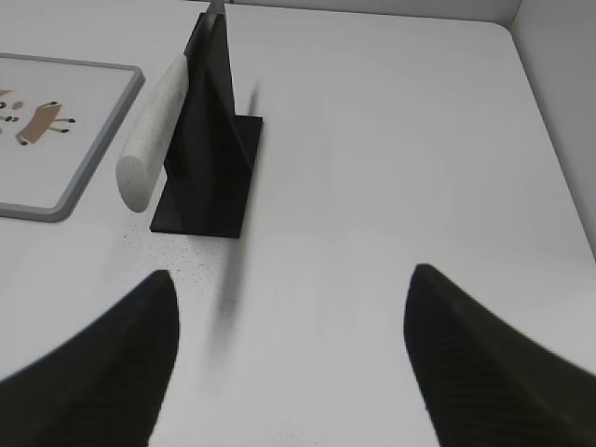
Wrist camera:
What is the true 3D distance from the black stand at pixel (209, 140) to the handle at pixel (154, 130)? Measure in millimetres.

117 mm

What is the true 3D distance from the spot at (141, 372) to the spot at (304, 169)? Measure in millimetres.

369 mm

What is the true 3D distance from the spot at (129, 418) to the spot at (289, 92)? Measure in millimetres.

473 mm

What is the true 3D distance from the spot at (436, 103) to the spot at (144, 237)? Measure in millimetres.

345 mm

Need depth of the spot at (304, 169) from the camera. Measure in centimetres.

45 cm

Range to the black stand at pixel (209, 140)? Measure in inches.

15 in

